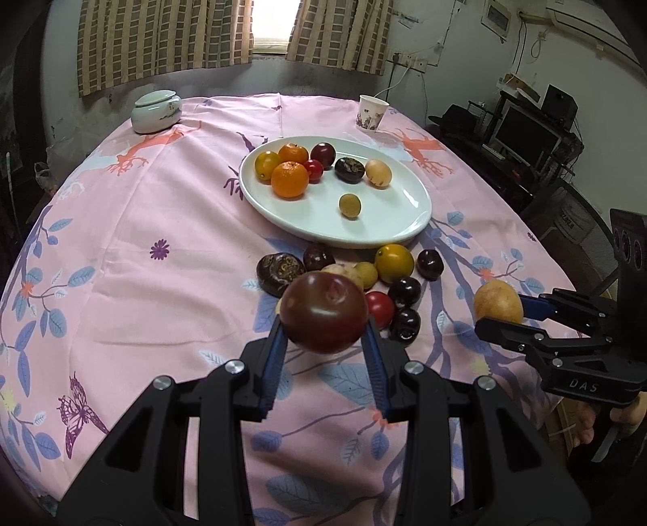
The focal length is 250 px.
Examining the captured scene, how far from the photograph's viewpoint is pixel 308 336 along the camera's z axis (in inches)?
3.81

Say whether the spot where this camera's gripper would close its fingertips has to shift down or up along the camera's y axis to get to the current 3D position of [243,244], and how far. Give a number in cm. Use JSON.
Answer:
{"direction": "up", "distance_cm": 4.8}

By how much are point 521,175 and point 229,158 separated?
46.52 inches

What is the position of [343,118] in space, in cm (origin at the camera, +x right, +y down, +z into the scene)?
(5.3, -36.1, 57.7)

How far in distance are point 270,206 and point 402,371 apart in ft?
0.795

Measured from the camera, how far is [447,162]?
0.483m

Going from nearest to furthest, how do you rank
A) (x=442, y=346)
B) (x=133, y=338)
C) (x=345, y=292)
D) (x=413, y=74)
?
(x=345, y=292), (x=133, y=338), (x=442, y=346), (x=413, y=74)

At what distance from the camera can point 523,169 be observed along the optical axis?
0.886 m

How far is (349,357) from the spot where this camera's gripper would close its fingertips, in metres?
0.073

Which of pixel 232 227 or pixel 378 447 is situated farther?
pixel 232 227

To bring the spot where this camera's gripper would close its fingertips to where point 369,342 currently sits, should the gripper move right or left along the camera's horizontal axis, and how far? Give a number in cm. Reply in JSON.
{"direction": "right", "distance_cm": 1.9}

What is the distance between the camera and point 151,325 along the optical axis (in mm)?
168

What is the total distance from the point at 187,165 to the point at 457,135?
4.162ft

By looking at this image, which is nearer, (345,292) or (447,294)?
(345,292)

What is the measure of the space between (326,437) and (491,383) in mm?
119

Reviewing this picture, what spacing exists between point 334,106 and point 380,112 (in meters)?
0.199

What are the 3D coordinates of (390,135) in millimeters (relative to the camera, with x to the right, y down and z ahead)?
(162, -290, 532)

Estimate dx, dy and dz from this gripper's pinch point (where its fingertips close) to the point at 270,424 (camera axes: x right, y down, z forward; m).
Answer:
(-0.036, 0.079, 0.008)

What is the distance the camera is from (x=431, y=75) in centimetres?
105.0

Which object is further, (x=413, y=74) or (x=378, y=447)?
(x=413, y=74)

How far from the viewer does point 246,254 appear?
0.240m

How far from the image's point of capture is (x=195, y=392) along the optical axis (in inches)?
2.59

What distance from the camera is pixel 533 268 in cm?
29.8

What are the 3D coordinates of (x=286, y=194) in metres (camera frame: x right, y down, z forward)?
(-0.044, -0.074, 0.289)

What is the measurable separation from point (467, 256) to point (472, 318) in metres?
0.100

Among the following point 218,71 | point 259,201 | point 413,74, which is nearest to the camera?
point 259,201

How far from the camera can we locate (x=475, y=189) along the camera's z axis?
0.416 meters
